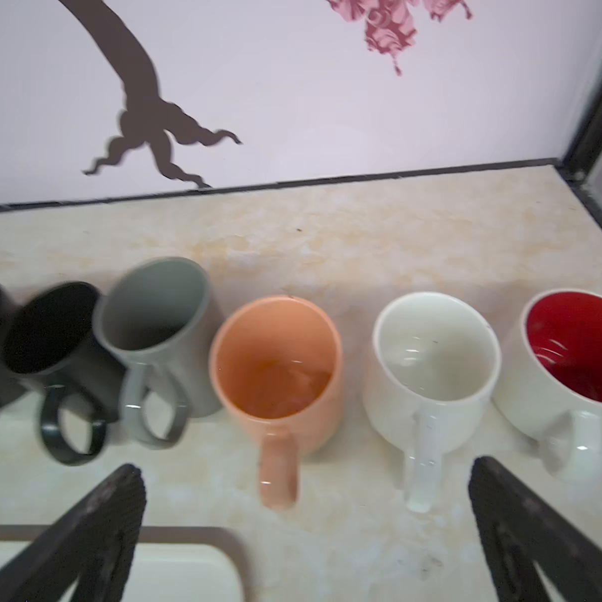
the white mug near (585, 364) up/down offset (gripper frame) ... 90 mm down
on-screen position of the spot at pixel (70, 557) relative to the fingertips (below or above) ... below
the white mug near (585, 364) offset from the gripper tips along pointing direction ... 154 mm
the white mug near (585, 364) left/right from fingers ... 232 mm to the right
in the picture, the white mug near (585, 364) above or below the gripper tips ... above
